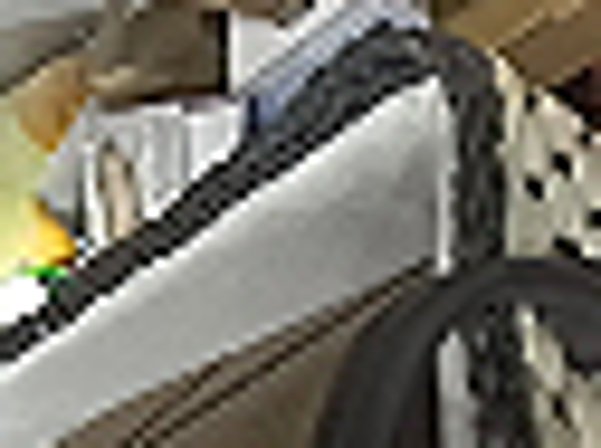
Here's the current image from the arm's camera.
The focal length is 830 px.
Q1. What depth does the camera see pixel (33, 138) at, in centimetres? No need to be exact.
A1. 74 cm.

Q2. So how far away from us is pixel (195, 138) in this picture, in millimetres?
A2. 481 mm.

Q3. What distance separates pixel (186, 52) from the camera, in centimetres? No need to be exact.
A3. 59 cm.

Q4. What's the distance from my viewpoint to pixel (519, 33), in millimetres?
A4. 440 mm.

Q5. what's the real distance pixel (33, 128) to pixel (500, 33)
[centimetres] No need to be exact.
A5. 45 cm.

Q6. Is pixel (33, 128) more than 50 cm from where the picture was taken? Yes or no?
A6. Yes.

